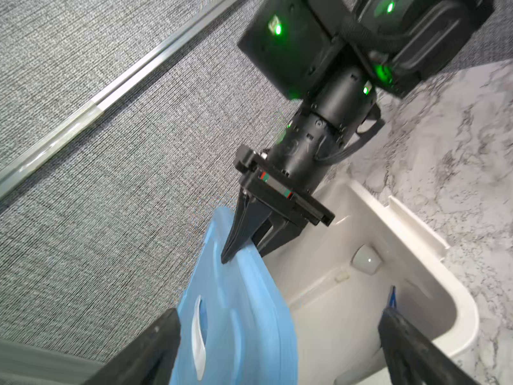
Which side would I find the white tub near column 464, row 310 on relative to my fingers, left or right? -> My answer: right.
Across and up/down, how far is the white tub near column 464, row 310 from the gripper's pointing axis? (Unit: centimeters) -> Aligning the claw with the white tub near column 464, row 310 in the gripper frame takes 14.8 cm right and 6.2 cm down.
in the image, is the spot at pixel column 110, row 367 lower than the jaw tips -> Yes.
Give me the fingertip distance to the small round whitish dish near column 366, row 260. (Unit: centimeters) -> Around 37.2 cm to the small round whitish dish near column 366, row 260.
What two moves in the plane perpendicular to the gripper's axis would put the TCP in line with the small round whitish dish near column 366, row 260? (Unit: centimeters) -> The alignment correction needed for the small round whitish dish near column 366, row 260 in gripper coordinates is 17.6 cm right and 20.0 cm down.
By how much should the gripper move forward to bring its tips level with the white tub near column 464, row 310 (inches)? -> About 2.0 in along the axis.
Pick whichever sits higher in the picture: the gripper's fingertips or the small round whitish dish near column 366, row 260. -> The small round whitish dish near column 366, row 260 is higher in the picture.
